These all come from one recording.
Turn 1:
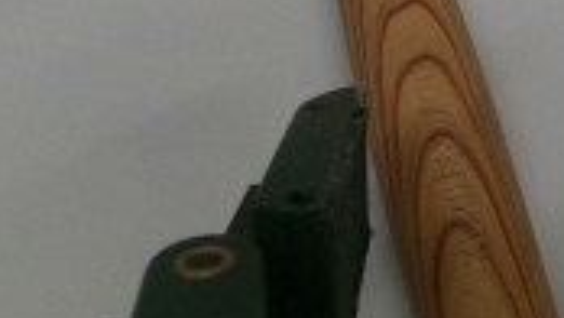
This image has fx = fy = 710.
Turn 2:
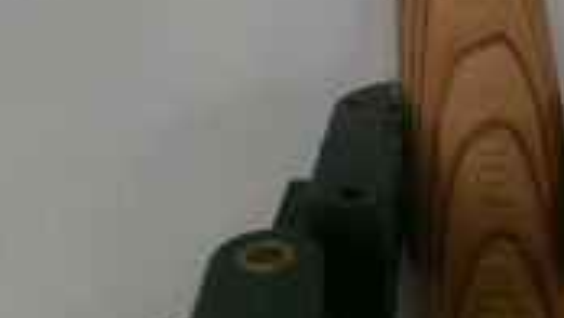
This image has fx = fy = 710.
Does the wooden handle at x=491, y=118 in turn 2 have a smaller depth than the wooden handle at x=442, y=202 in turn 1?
yep
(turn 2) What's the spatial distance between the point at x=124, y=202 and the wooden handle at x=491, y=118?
about 0.061 m
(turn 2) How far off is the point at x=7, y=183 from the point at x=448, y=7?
about 0.076 m
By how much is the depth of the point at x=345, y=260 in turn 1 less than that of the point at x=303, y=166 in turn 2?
0.029 m
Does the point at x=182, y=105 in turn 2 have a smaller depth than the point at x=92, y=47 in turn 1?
yep
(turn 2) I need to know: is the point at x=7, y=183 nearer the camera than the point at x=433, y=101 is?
nope
